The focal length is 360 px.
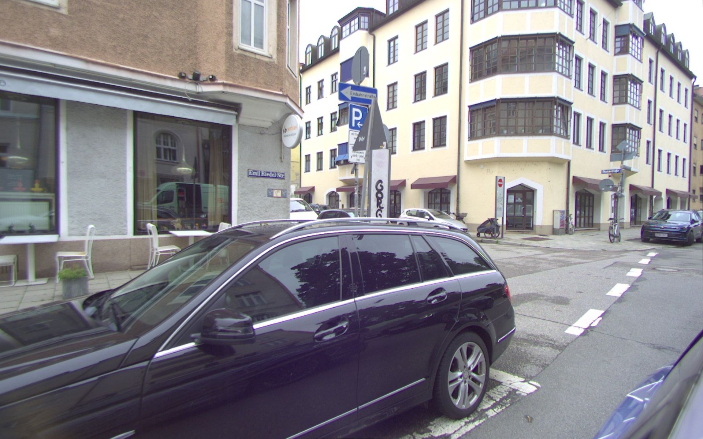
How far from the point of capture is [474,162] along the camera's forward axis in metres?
20.9

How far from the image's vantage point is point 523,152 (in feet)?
62.6

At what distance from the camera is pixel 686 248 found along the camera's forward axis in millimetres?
15179

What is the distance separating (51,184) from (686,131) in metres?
48.7

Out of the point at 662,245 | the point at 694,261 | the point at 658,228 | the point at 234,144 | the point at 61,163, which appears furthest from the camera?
the point at 658,228

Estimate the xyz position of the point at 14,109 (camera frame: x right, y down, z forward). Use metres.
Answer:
(-7.47, -2.30, 8.18)

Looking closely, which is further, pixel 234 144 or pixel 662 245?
pixel 662 245

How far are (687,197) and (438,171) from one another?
106 ft

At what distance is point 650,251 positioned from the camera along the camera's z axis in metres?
13.6

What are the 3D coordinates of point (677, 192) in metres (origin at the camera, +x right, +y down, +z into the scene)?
(30.84, -1.99, 33.90)

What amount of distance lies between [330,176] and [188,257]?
30288mm

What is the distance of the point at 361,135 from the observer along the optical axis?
5.43 m

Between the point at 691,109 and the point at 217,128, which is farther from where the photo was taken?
the point at 691,109

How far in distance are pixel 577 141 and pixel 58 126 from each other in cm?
2380

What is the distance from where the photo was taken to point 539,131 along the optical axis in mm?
19007

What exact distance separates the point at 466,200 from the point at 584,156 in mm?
7633

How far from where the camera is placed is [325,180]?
33.6 metres

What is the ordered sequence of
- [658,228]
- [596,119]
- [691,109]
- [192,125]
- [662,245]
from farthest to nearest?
1. [691,109]
2. [596,119]
3. [658,228]
4. [662,245]
5. [192,125]

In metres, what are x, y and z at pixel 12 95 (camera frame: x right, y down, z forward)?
(-5.91, -2.04, 6.42)

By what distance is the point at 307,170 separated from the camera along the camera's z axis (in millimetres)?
36546

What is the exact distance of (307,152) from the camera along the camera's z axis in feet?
119

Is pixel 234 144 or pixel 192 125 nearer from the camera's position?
pixel 234 144

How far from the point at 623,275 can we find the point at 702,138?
45.6 metres
